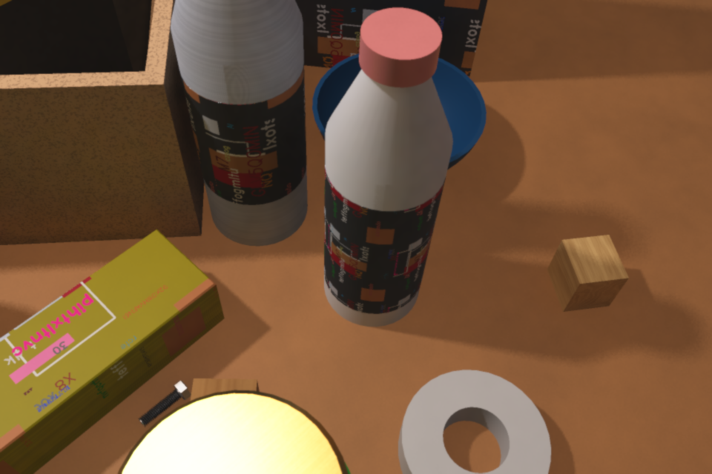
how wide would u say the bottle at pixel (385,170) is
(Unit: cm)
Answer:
5.2
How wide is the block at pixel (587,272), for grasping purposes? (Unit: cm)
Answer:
4.2
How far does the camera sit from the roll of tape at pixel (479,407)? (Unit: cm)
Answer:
33.0
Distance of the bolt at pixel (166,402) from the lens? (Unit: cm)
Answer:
33.7
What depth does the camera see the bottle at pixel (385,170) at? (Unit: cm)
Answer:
27.1
